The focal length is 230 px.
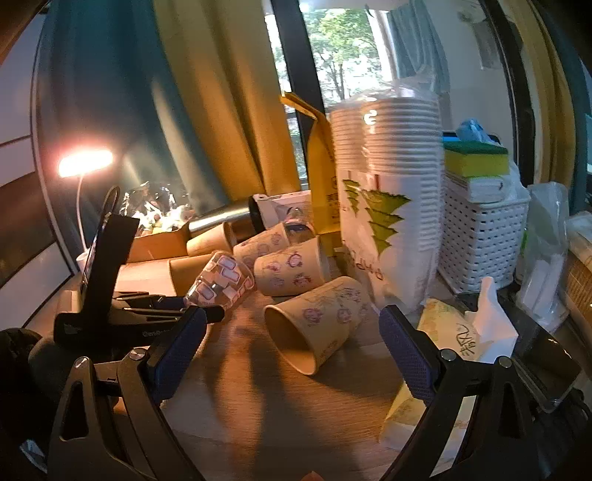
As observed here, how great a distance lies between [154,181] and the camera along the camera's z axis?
51.0 centimetres

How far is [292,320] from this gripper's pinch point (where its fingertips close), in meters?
0.039

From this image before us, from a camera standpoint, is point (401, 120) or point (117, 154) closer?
point (401, 120)

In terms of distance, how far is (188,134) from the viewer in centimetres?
39.6

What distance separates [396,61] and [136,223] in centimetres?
166.6

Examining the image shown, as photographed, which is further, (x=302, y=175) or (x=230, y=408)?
(x=302, y=175)

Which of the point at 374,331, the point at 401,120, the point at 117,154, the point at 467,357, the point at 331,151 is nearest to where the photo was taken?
the point at 467,357

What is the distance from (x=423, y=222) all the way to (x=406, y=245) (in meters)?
0.025

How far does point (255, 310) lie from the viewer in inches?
11.15

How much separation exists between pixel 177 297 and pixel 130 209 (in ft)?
1.349

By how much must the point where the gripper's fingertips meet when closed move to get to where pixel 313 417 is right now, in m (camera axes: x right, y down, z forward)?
(0.016, 0.104, 0.015)

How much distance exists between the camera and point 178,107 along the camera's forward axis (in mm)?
359

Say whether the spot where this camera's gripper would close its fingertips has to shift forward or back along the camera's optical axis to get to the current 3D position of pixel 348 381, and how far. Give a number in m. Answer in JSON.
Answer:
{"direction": "forward", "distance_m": 0.040}

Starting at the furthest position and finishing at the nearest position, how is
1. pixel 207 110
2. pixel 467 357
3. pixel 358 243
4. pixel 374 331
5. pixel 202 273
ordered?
pixel 207 110, pixel 202 273, pixel 358 243, pixel 374 331, pixel 467 357

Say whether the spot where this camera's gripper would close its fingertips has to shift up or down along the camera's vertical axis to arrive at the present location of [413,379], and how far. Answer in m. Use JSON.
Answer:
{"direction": "down", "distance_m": 0.018}

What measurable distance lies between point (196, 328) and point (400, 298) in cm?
18.4

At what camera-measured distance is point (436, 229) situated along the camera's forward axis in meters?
0.169

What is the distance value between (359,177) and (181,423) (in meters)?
0.291

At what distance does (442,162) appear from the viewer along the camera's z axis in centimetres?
15.1

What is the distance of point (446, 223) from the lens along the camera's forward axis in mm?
227

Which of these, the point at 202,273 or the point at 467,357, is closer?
the point at 467,357

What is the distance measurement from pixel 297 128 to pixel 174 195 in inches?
13.69

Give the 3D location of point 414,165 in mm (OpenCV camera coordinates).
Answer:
(94, -60, 151)

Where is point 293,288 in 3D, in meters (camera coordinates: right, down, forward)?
(0.001, 0.054, 0.267)

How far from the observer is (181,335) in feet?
0.278

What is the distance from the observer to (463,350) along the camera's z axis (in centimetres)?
9.9

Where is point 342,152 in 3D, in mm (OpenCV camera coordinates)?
(53, -99, 232)
